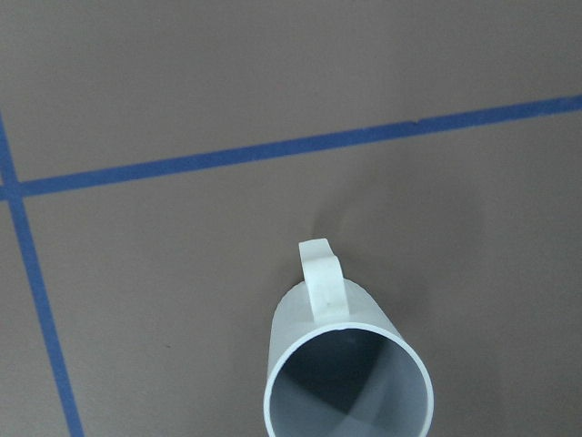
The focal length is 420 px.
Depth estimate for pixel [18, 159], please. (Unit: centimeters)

Roughly 27.3 cm.

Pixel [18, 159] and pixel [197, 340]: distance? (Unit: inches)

Around 6.6 in, point to point.

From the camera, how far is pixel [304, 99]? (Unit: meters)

It's roughly 0.272 m from the lens.

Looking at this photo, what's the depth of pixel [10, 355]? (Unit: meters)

Maybe 0.293 m.

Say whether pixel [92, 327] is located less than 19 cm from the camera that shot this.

nope

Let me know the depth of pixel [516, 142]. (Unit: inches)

Depth: 11.0 in.

